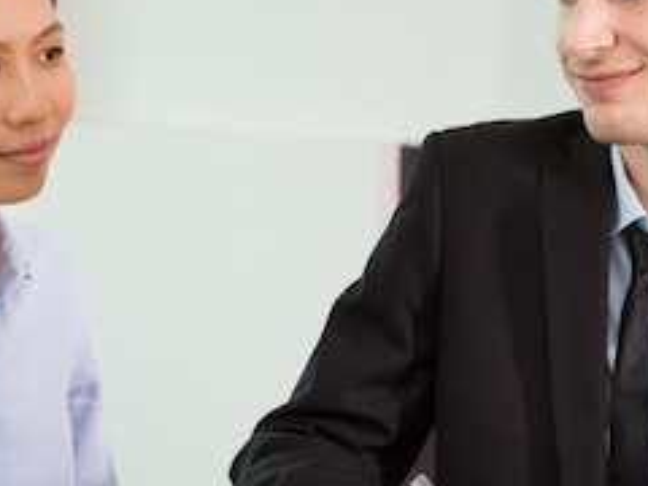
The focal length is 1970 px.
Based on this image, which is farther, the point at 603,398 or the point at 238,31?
the point at 238,31

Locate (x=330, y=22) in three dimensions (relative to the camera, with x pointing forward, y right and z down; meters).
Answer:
(3.97, 0.01, -0.44)

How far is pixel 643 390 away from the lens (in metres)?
2.10

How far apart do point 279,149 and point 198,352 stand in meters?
0.49

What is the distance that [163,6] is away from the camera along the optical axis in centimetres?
423

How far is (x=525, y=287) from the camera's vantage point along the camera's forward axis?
7.23ft

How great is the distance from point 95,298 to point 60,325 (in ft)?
6.92

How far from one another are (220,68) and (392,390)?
6.54 ft

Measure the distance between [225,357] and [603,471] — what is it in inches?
82.9

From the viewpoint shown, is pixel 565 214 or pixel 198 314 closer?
pixel 565 214

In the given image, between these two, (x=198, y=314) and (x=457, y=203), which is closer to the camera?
(x=457, y=203)

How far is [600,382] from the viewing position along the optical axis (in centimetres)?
210

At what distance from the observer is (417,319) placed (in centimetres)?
225

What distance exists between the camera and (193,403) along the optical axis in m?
4.19

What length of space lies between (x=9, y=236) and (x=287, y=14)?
1949mm

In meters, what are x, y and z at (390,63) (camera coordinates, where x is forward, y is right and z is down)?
(3.89, 0.13, -0.35)

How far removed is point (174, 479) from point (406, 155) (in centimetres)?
92

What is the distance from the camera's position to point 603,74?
215 cm

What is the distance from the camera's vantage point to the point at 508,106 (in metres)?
3.73

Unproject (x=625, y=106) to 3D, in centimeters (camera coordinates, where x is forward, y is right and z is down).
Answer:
(213, 33, -15)

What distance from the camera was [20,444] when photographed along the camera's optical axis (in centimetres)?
212
